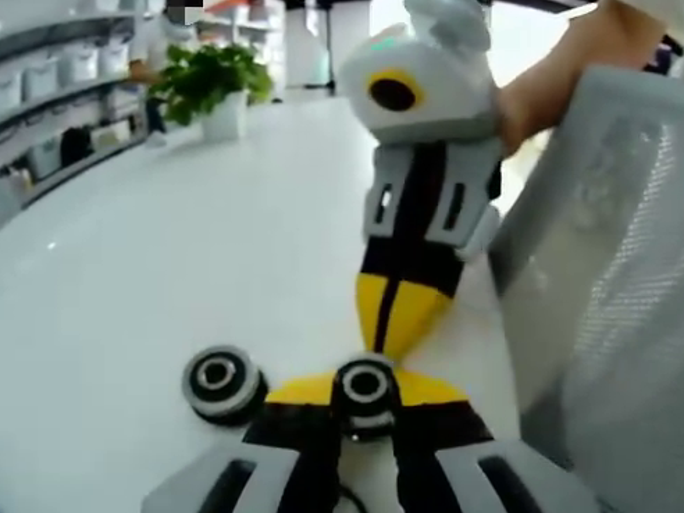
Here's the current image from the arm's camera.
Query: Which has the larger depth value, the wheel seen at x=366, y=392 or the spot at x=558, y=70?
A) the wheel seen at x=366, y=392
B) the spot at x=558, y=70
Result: B
